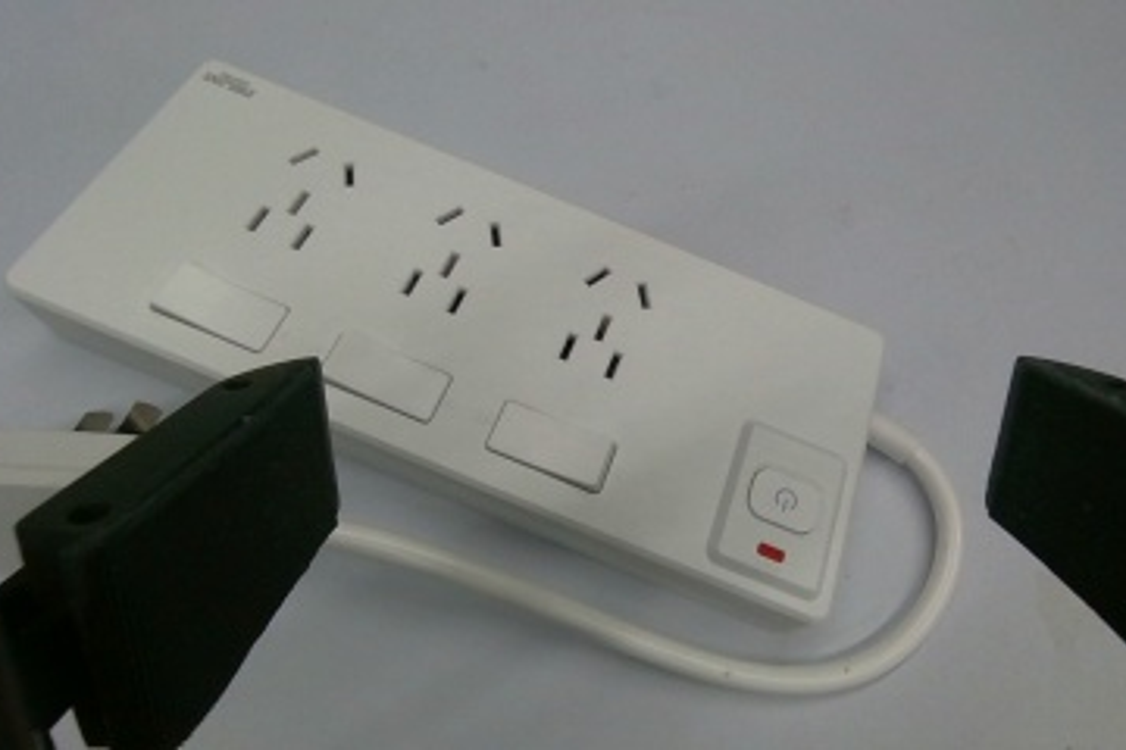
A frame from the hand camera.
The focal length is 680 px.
How much length does the white power strip at x=623, y=398 have? In centimeters, please.
20.9 cm
